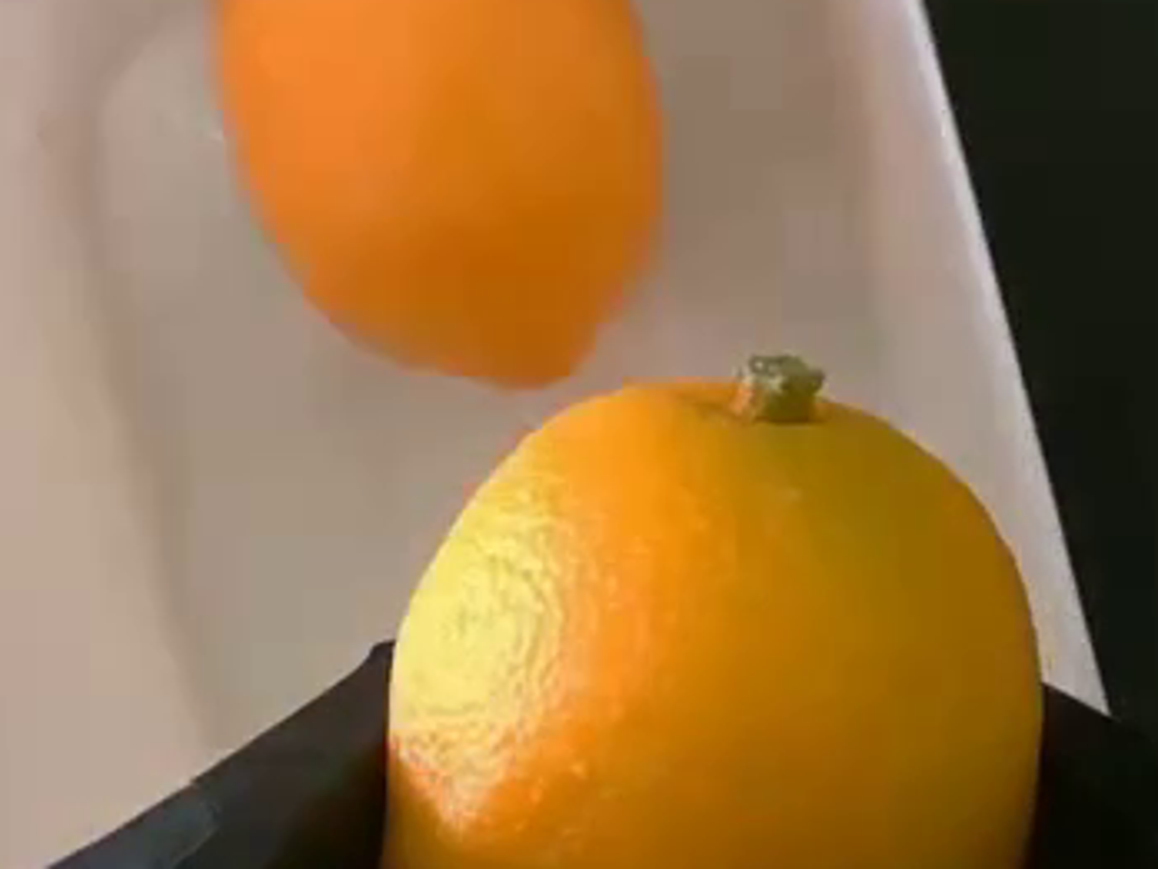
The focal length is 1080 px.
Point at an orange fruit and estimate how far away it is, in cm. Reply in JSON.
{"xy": [720, 690], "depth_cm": 7.0}
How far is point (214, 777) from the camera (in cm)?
7.7
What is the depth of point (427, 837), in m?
0.08
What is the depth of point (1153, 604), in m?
0.18
